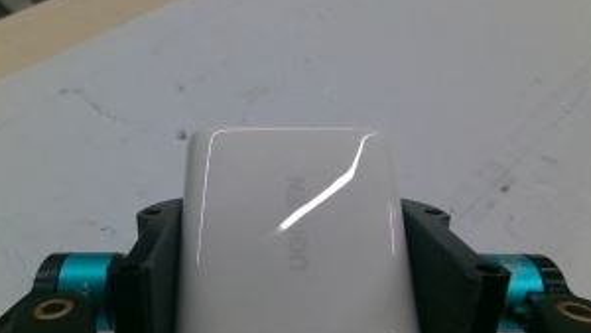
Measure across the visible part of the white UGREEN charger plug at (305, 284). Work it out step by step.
Physical size: about 4.9 cm
Endpoints: (180, 284), (410, 284)
Size in the image = 410 - 180 = 230 px
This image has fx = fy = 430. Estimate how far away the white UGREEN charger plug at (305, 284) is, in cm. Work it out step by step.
Depth = focal length * physical size / size in the image = 430 * 4.9 / 230 = 9.2 cm
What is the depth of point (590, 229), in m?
0.18
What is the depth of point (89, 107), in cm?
21.3
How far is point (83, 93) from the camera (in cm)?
21.8
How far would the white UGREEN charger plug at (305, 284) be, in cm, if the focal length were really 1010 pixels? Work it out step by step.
Depth = focal length * physical size / size in the image = 1010 * 4.9 / 230 = 21.5 cm
